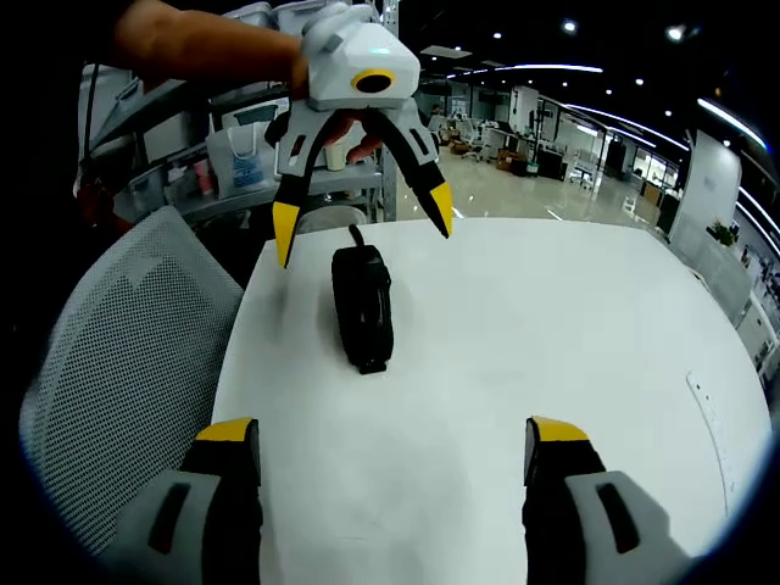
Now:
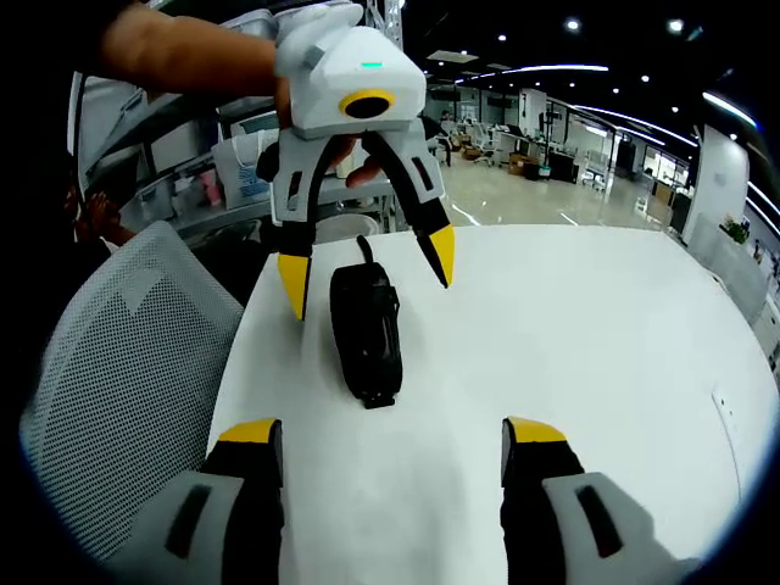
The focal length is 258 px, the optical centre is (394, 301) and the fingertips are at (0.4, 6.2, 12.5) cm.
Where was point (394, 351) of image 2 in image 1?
[386, 322]
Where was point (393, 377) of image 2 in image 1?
[386, 344]
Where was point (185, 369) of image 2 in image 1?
[189, 343]
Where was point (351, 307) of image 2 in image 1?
[350, 280]
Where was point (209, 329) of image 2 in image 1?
[210, 305]
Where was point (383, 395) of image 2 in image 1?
[376, 361]
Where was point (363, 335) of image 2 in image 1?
[361, 303]
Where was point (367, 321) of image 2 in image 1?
[364, 291]
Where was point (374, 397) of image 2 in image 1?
[368, 363]
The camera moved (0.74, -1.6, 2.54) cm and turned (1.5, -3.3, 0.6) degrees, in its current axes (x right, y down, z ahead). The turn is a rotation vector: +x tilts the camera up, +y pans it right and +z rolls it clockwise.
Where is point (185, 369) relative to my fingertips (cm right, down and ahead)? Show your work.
Same point in image 1: (189, 343)
Lens distortion: too large to triangulate
Depth by eye ≈ 19.3 cm
Right of the camera ≈ -21.3 cm
Down from the camera ≈ 7.0 cm
From the fingertips = (right, down, depth) - fingertips = (-21.3, 7.0, 19.3) - (0.4, 6.2, 12.5) = (-21.7, 0.8, 6.8) cm
If I closed now, would that point be between the fingertips? no
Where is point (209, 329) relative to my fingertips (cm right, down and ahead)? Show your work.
Same point in image 1: (210, 305)
Lens distortion: too large to triangulate
Depth by eye ≈ 24.3 cm
Right of the camera ≈ -21.6 cm
Down from the camera ≈ 3.3 cm
From the fingertips = (right, down, depth) - fingertips = (-21.6, 3.3, 24.3) - (0.4, 6.2, 12.5) = (-22.0, -2.9, 11.8) cm
If I closed now, would that point be between the fingertips? no
